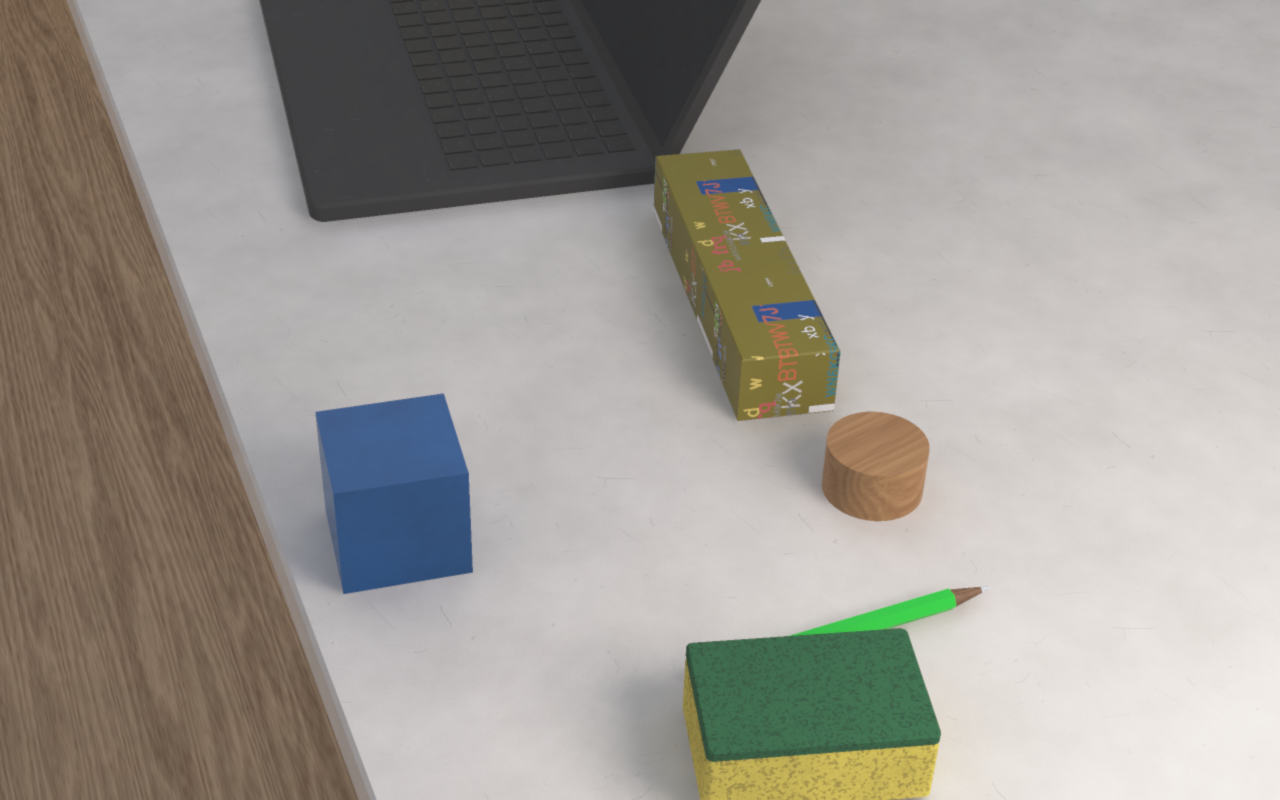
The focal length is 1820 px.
Between the spot at <883, 764> and the laptop near <490, 95>, the one more in the foreground is the spot at <883, 764>.
Looking through the camera, the sponge near <810, 717> is about 69.2 cm away.
Measured point to point, the sponge near <810, 717> and the laptop near <490, 95> are 55.8 cm apart.
Comparing the box near <745, 287> and the spot at <494, 165>, the smaller distance from the camera belongs to the box near <745, 287>.
In this image, the depth of the cylinder near <875, 466> is roughly 82.7 cm.
The scene depth at the spot at <467, 453> is 87.0 cm.
